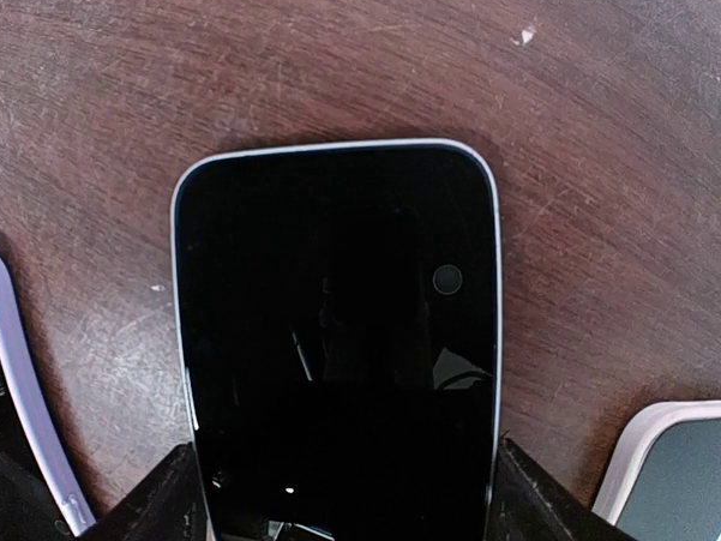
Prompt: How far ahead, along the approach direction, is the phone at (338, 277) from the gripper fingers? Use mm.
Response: ~14 mm

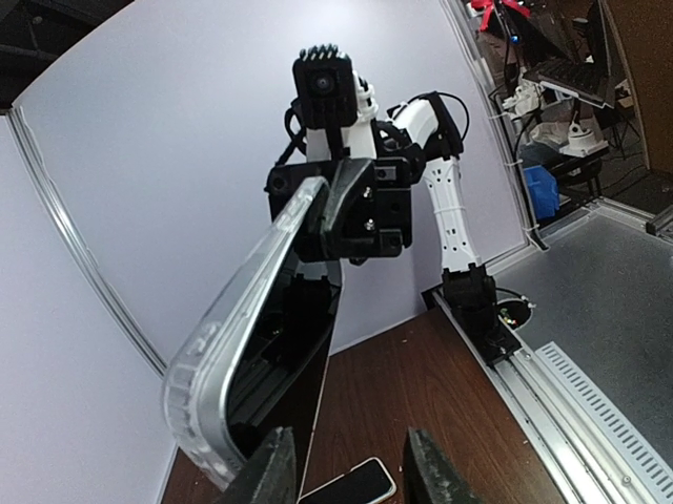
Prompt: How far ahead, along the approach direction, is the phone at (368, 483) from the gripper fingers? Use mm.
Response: ~211 mm

